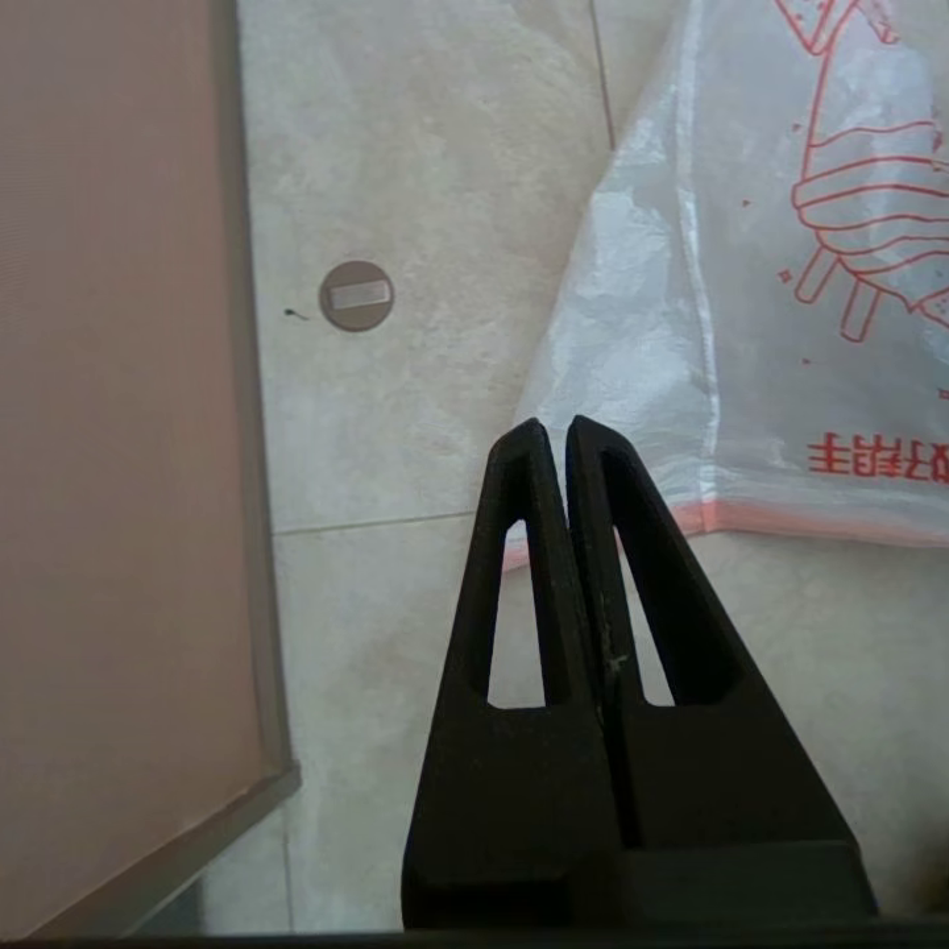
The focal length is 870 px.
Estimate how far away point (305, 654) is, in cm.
63.6
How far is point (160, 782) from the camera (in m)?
0.434
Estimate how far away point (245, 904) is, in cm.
61.1
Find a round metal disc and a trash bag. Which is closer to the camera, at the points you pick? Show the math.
Round metal disc: pixel (356, 294), depth ≈ 69.7 cm
Trash bag: pixel (766, 340), depth ≈ 57.6 cm
Comparison: 57.6 < 69.7
Closer: trash bag
